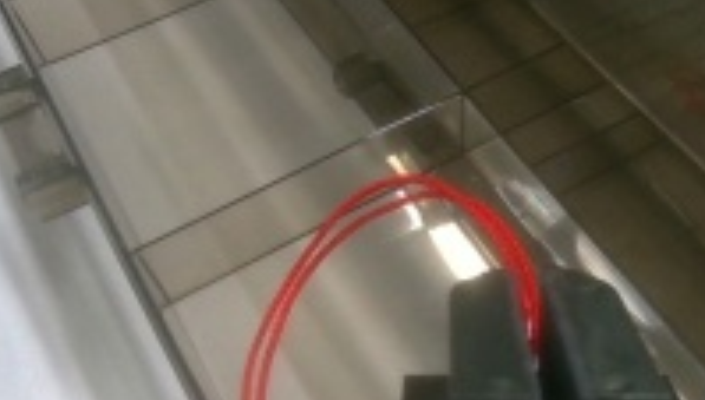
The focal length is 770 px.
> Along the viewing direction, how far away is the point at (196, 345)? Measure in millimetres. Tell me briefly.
Maybe 174 mm.
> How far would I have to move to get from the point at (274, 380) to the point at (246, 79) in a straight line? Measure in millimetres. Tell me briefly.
Close to 91 mm.
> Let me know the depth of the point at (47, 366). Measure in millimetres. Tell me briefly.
That's 173 mm.
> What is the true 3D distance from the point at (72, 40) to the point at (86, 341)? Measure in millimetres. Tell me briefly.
97 mm or so.
